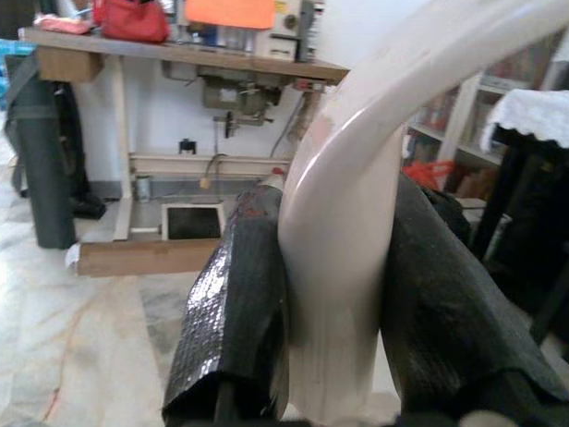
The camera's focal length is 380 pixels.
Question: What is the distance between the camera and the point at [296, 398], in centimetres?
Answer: 8.8 centimetres.

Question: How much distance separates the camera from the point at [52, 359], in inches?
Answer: 35.5 inches.

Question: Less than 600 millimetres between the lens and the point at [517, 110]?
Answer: No.

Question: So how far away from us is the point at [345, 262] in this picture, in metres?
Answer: 0.065 metres.

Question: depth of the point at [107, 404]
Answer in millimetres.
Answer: 833 millimetres.

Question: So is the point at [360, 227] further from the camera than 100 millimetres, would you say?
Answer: No.

